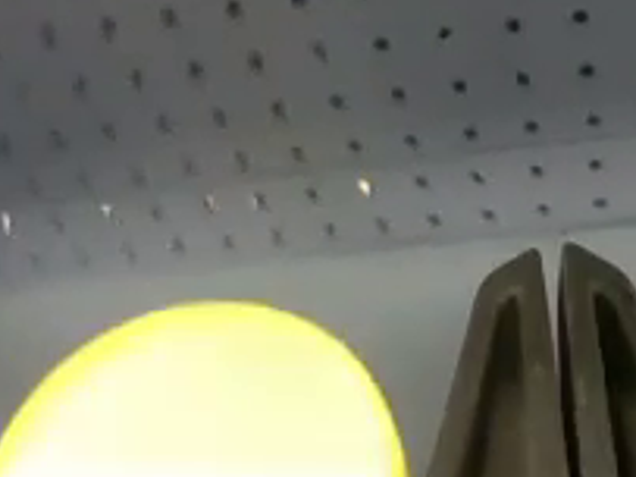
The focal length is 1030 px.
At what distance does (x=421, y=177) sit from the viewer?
46.1 centimetres

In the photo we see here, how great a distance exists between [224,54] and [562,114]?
0.142m

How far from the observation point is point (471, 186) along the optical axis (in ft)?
1.508

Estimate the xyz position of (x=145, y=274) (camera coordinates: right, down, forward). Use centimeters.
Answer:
(-8.3, 1.9, 52.6)

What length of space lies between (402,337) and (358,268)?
0.050m

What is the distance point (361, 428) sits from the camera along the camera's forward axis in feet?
0.526

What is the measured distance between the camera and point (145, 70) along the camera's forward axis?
1.461 feet

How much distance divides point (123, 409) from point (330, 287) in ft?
1.035

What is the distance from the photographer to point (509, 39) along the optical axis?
1.334 ft

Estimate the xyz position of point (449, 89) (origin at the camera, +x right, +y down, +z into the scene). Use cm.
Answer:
(5.6, -6.1, 42.8)

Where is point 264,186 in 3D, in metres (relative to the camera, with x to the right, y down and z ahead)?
(-0.022, -0.023, 0.479)

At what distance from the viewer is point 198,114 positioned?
457mm

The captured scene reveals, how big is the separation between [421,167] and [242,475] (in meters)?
0.311

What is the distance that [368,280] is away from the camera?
1.581ft

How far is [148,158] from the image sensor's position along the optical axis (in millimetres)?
478

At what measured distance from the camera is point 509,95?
0.424 m

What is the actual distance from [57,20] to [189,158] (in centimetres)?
7.9

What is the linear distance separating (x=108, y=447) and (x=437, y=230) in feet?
1.067
